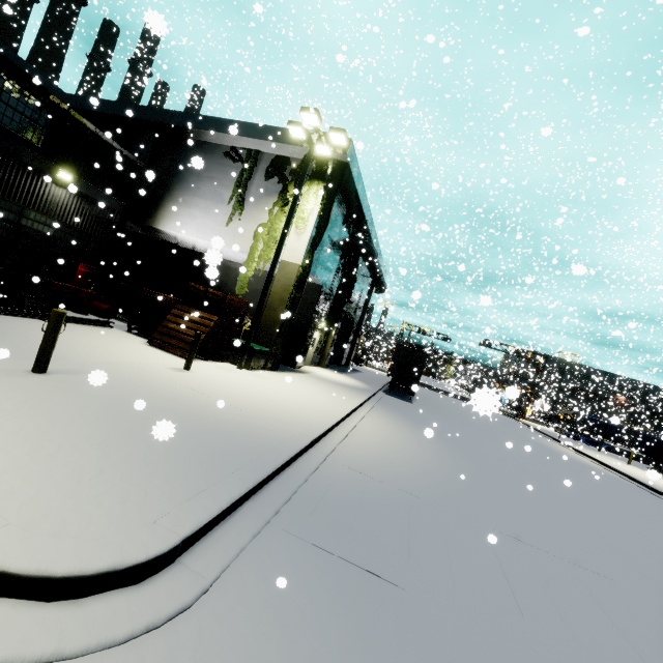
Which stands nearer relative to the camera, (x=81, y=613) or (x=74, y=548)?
(x=81, y=613)

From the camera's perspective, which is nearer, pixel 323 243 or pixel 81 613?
pixel 81 613

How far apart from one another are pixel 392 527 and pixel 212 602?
3.03 m

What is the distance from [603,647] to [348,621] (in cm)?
328

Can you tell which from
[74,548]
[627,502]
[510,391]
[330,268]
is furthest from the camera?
[330,268]

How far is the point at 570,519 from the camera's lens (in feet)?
27.6

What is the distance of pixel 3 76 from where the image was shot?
11.1 m

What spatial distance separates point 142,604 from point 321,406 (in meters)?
8.43

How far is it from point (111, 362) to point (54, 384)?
261cm

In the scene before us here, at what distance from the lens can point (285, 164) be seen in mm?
15859

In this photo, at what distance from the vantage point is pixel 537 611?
4164 millimetres

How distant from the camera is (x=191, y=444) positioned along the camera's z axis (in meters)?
5.03

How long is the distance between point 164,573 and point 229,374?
8.62 metres

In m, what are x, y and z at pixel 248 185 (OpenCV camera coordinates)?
(-4.10, -7.16, 16.30)

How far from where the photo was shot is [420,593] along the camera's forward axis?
3.78 m

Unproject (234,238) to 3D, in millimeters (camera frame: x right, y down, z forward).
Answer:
(-4725, -4523, 16172)

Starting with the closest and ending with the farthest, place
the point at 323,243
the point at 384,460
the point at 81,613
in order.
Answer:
the point at 81,613 < the point at 384,460 < the point at 323,243

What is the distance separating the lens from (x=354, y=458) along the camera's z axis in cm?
769

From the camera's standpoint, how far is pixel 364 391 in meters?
18.7

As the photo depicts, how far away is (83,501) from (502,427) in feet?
96.5

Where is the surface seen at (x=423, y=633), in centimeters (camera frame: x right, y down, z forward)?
(89, 293, 322)

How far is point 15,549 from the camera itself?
2.40 meters

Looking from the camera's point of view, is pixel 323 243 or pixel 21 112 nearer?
pixel 21 112
